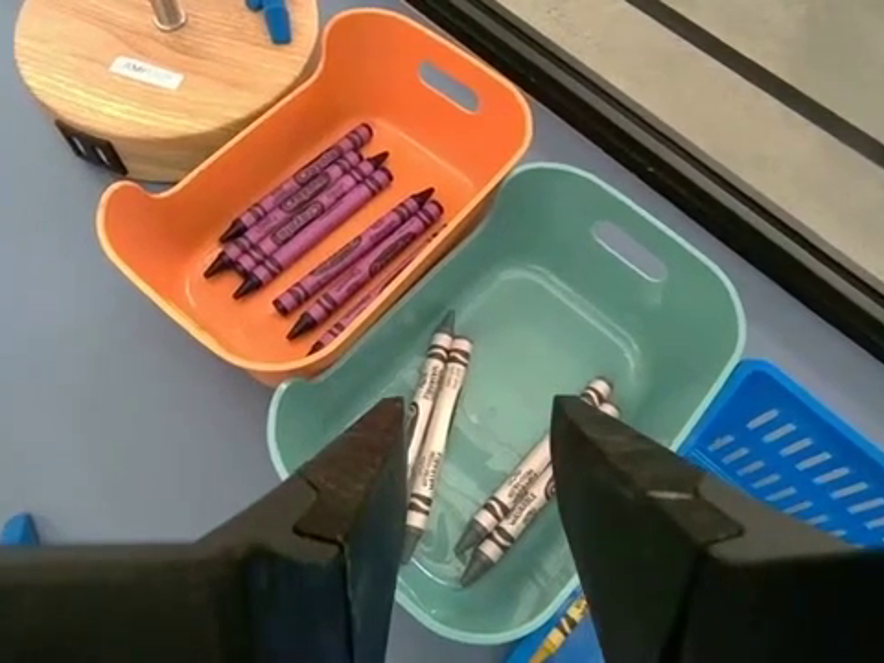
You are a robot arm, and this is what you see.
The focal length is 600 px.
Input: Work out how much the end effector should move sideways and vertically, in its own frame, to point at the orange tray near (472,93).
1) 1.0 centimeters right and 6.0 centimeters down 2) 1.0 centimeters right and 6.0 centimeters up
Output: 2
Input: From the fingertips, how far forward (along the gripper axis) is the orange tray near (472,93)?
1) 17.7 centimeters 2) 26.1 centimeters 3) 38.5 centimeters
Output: 1
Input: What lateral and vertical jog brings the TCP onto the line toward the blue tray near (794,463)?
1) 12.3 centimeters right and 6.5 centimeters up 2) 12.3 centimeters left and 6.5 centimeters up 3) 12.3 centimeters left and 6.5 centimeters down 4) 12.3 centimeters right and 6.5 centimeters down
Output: 4
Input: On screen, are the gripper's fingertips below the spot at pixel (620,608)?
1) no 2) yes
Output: 1
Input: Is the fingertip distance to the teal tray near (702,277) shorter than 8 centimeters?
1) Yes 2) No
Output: 2
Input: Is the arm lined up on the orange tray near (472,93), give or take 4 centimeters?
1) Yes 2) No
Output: 2
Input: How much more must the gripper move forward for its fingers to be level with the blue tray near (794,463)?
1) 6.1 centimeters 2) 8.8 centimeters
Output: 2
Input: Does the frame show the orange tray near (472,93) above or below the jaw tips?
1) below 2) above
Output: 2
